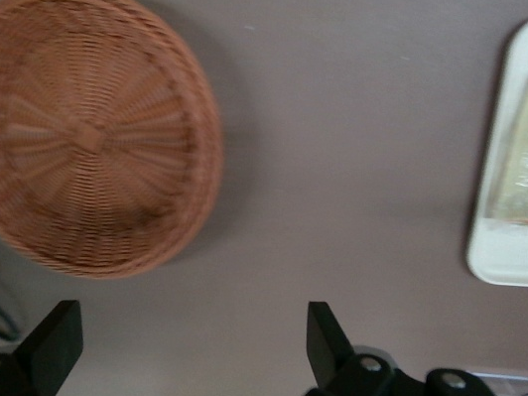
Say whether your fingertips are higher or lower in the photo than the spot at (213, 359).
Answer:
The fingertips are higher in the photo.
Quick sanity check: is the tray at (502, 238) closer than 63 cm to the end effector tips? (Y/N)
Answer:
Y.
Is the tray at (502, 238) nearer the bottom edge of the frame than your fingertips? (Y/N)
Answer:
N.
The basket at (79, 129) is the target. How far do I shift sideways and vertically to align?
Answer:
Move 14.4 cm left and 6.8 cm up.
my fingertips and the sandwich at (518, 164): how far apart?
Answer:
It's 36.8 cm.
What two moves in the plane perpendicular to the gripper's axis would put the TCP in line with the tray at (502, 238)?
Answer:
It's 29.8 cm right and 4.2 cm down in the gripper's frame.
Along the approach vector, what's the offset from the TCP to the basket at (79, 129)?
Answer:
About 26.8 cm along the axis.
